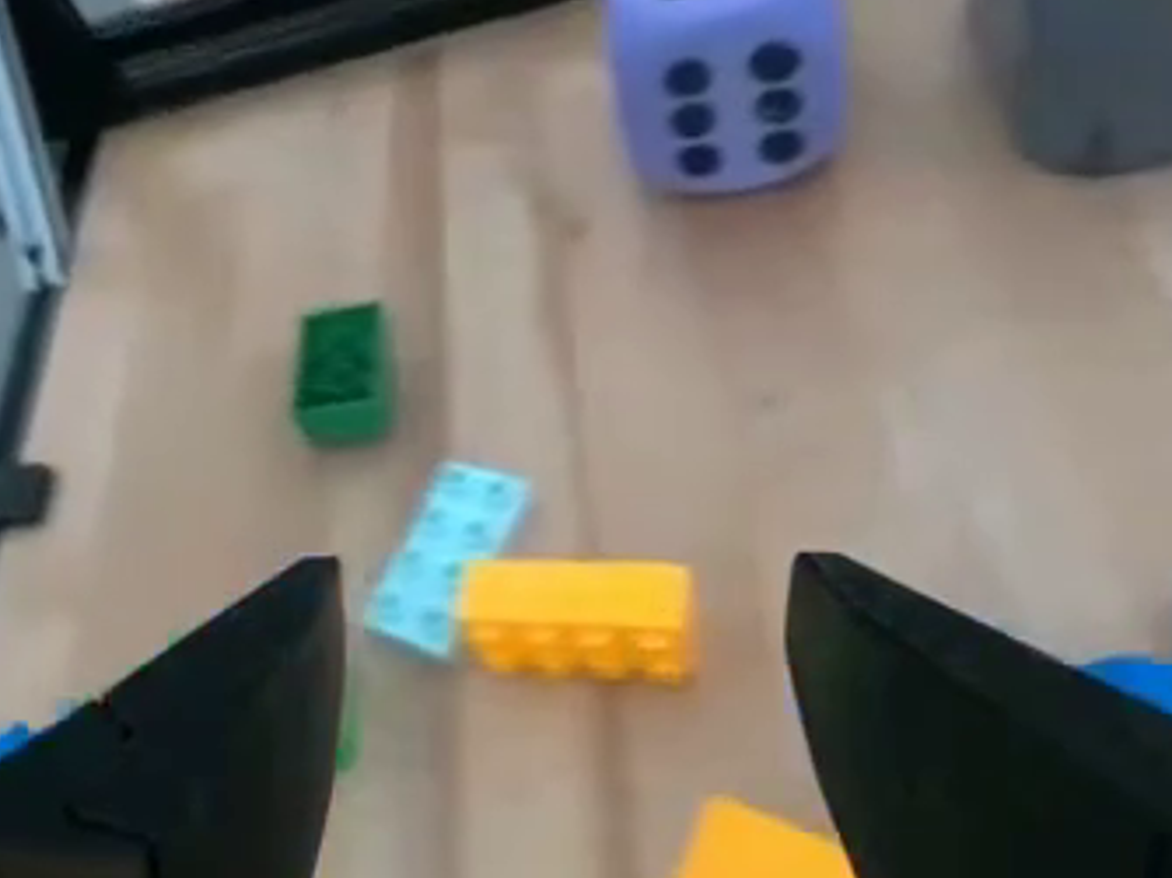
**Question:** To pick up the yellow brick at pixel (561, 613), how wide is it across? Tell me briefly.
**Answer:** 33 millimeters wide.

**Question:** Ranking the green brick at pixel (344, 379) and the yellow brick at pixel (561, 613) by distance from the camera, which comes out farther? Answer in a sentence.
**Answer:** It's the green brick.

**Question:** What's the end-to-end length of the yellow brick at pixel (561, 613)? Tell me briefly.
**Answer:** Around 64 millimeters, longest side.

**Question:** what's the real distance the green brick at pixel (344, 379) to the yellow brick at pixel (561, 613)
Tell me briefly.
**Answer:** 134 millimeters

